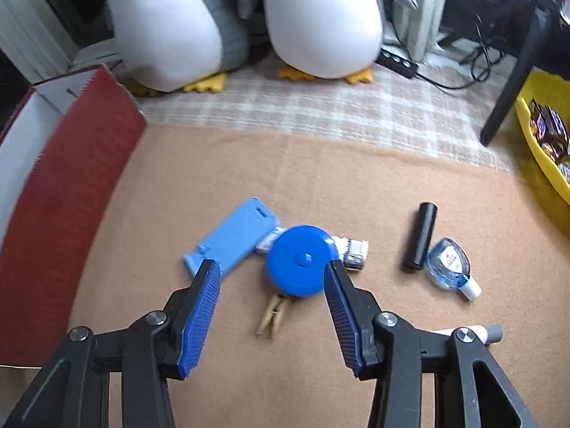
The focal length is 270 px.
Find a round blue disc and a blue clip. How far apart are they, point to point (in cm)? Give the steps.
Round blue disc: at (297, 259), depth: about 17.9 cm
Blue clip: at (237, 237), depth: about 20.8 cm
Difference across the image: about 4.6 cm
Depth difference = 20.8 - 17.9 = 2.9 cm
Straight-line distance = sqrt(difference across the image^2 + depth difference^2) = sqrt(4.6^2 + 2.9^2) = 5.4 cm
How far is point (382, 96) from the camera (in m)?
0.260
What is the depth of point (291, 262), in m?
0.179
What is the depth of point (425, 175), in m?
0.214
